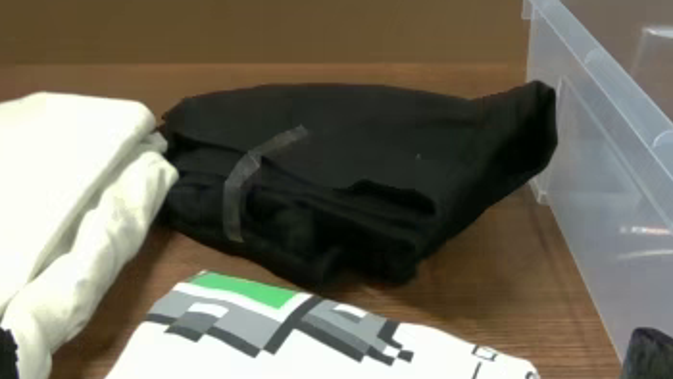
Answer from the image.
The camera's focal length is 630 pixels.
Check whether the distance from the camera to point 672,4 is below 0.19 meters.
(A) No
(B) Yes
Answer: A
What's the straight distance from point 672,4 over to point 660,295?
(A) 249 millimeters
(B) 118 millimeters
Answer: A
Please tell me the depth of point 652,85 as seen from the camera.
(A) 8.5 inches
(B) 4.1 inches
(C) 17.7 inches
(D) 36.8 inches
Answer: C
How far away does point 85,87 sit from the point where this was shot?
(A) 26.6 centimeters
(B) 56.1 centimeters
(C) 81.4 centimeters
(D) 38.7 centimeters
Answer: B
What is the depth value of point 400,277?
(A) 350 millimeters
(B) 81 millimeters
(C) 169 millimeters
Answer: A
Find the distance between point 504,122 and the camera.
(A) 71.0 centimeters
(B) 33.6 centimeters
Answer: B
